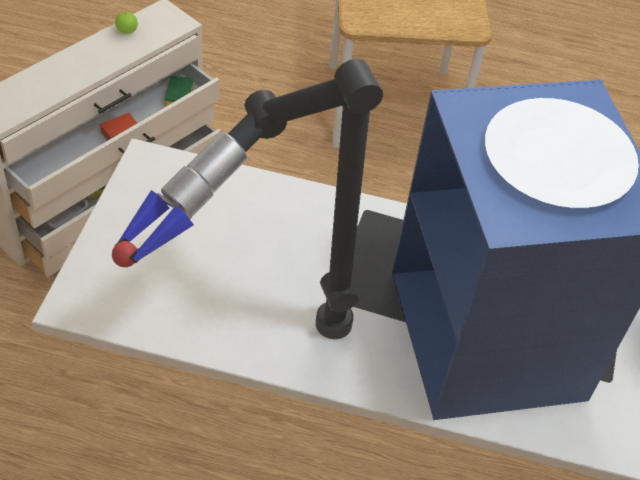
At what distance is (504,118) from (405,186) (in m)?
1.54

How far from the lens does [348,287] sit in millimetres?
1755

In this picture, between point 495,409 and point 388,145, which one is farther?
point 388,145

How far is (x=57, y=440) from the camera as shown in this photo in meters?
2.44

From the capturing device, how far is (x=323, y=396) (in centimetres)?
176.7

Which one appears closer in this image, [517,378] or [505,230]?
[505,230]

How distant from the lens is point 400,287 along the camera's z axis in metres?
1.93

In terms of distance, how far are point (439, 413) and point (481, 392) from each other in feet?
0.28

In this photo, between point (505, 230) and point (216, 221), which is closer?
point (505, 230)

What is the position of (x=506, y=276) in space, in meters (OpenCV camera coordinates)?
(0.270, 0.053, 1.450)

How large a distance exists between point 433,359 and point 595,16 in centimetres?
230.7

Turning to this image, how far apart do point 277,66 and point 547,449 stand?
1.99 metres

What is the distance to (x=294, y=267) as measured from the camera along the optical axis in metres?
1.95

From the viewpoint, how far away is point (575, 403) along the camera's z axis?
179.9 centimetres

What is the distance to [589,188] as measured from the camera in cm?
147.3

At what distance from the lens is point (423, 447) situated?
250.4cm

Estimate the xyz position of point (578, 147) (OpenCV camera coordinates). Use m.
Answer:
(0.396, -0.142, 1.531)

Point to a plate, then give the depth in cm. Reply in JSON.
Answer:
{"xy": [561, 152], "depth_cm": 152.1}
